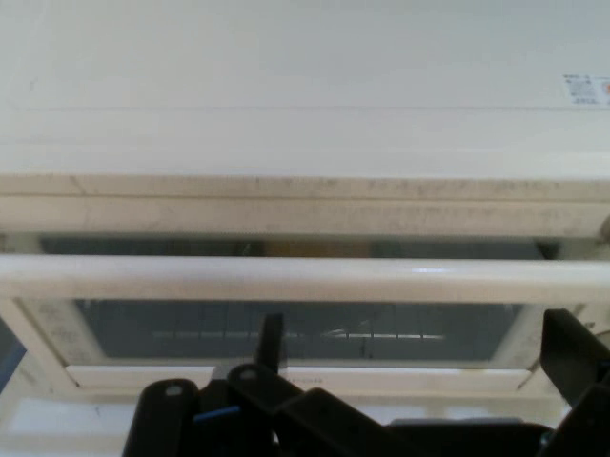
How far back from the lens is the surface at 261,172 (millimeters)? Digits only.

314

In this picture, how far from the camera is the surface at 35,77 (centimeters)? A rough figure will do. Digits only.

36

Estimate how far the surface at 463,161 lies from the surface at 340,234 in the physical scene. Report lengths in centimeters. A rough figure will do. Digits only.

8

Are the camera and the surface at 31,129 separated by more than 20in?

no

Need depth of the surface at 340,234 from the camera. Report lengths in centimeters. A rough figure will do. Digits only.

35

